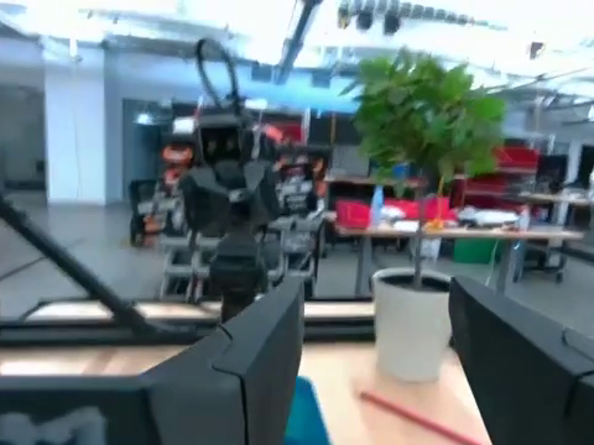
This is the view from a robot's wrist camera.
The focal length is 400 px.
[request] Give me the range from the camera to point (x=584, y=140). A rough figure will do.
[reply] 194 in or so.
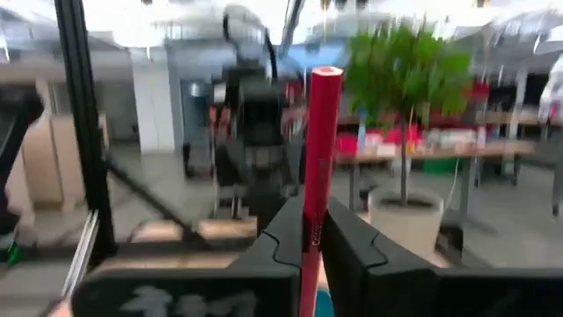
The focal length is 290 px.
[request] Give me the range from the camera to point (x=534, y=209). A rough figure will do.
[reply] 120 in or so.
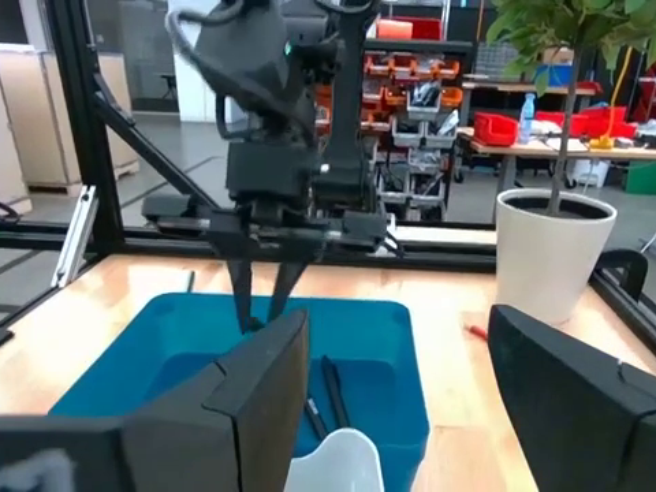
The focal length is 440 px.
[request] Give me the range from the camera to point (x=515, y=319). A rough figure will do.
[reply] 4 in or so.
